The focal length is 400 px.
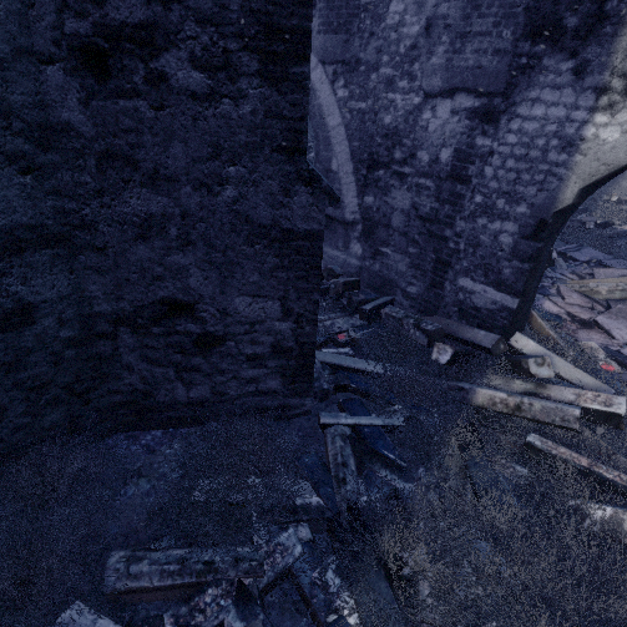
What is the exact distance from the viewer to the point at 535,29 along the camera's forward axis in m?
3.44

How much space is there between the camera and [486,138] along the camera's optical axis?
4.01 metres

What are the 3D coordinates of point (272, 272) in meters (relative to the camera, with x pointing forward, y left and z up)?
(3.06, 0.31, 0.32)

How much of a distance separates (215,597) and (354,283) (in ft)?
13.3

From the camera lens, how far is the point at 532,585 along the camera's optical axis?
2.34 m

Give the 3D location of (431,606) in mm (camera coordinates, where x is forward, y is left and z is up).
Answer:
(2342, -695, -1708)

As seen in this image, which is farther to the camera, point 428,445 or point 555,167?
point 555,167

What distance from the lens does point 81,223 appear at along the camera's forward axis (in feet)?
8.66

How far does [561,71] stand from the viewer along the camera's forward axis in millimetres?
3412

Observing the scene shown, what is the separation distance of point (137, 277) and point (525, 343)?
4.15 m

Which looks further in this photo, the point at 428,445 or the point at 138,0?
the point at 428,445

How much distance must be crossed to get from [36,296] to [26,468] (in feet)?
4.02

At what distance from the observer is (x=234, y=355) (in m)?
3.38

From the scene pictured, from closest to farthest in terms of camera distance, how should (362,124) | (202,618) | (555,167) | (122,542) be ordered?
(202,618), (122,542), (555,167), (362,124)

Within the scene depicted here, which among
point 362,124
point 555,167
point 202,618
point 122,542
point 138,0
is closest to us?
point 138,0

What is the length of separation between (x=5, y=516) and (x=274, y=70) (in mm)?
3259

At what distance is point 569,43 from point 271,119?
279 cm

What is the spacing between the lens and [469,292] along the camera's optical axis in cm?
465

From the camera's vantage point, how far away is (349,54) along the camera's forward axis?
4.79 meters

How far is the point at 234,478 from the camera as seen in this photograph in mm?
2977

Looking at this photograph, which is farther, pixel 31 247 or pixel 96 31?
pixel 31 247

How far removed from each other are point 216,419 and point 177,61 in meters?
2.81

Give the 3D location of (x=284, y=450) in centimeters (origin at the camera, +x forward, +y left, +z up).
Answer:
(322, 22, -109)
